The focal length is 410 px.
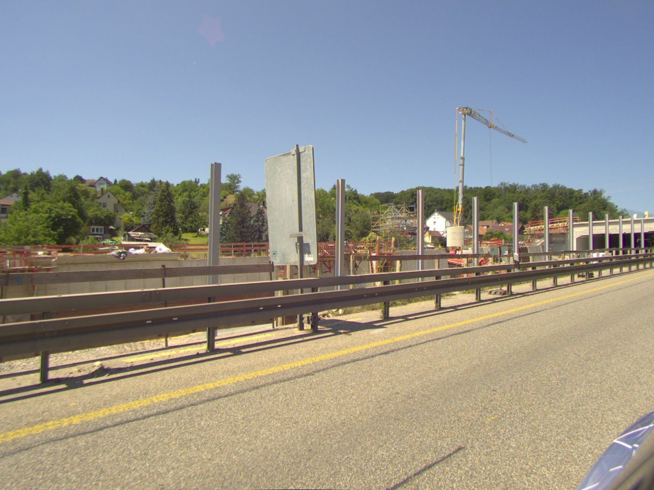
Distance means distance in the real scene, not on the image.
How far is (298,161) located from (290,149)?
293mm

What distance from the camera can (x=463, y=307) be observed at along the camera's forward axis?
9.78 meters

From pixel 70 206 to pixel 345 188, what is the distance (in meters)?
68.7

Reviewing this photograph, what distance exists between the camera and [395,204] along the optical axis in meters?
64.1

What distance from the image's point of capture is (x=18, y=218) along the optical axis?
53773mm

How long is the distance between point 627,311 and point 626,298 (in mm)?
2608

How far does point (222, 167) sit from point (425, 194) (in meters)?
9.94

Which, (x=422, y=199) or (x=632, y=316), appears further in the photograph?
(x=422, y=199)

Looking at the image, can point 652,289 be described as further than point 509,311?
Yes

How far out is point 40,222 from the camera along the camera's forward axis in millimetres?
56128

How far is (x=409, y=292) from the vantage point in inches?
330

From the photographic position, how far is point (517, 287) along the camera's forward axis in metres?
14.3

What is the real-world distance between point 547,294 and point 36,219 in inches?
2587

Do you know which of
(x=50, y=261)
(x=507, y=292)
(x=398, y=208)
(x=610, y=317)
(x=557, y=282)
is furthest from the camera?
(x=398, y=208)

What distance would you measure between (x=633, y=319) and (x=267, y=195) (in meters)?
7.54

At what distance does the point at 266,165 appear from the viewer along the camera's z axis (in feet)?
25.4

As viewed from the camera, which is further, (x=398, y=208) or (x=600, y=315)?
(x=398, y=208)

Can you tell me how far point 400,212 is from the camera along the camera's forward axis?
6326 centimetres

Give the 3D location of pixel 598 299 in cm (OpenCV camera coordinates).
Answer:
(716, 138, 1124)

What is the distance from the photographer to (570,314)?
29.1ft

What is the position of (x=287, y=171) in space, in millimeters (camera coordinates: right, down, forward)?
(-747, -1316, 7480)

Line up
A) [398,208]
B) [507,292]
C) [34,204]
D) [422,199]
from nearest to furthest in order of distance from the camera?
[507,292], [422,199], [398,208], [34,204]

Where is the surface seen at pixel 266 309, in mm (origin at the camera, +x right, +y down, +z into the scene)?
(-5474, 5566, 36280)
